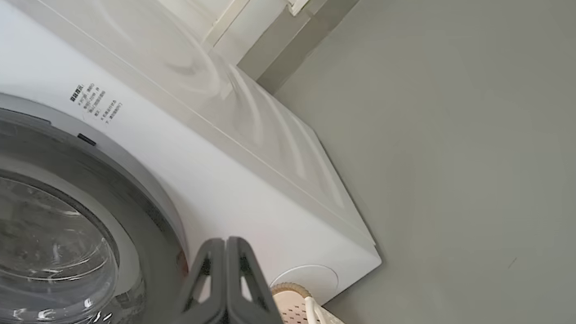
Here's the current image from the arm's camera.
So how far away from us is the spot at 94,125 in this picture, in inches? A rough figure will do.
The distance between the lens and the spot at 94,125 is 16 in.

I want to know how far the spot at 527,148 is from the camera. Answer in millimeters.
In camera coordinates, the spot at 527,148 has a depth of 628 mm.

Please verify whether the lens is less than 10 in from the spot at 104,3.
no

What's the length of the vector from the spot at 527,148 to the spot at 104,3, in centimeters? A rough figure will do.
The real-world distance between the spot at 527,148 and the spot at 104,3 is approximately 62 cm.

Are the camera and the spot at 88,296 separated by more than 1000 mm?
no

